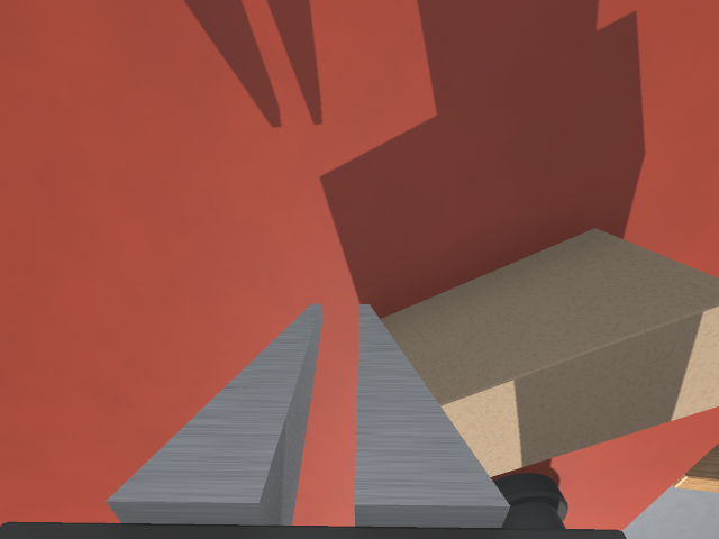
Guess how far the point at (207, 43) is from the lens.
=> approx. 14.7 cm
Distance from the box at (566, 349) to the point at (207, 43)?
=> approx. 22.3 cm
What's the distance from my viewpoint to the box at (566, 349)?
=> approx. 13.5 cm
